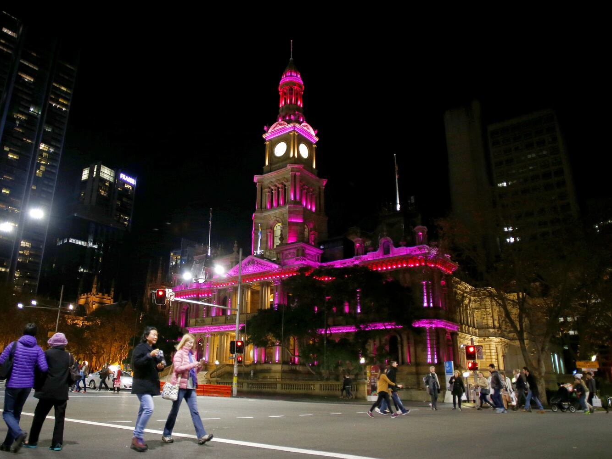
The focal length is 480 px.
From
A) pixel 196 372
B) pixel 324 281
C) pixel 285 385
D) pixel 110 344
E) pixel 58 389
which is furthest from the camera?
pixel 110 344

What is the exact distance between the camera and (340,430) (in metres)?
11.1

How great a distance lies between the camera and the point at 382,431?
1093cm

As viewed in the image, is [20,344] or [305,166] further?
[305,166]

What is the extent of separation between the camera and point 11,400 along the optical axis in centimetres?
730

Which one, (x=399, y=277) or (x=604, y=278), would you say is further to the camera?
(x=399, y=277)

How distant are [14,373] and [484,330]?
69.8 metres

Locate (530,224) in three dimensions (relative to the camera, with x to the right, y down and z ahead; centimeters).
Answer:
(1466, -35, 3142)

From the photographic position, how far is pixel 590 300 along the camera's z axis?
3337 cm

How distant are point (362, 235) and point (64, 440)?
61.6 metres

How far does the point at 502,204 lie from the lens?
33659mm

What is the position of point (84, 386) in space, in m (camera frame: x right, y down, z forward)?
(-13.58, 9.65, 29.22)

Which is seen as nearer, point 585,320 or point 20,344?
point 20,344

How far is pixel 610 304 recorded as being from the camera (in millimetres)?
32250

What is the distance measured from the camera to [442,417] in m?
16.1

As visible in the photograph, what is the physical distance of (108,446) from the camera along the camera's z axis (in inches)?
301

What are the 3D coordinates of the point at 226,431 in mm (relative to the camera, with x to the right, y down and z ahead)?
(-1710, 4345, 10282)

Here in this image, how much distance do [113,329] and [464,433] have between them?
71.6 m

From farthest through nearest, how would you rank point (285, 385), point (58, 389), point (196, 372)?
point (285, 385)
point (196, 372)
point (58, 389)

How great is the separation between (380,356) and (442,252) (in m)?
16.1

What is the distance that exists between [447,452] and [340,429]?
12.6ft

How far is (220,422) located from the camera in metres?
12.3

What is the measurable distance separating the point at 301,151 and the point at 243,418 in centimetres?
6415
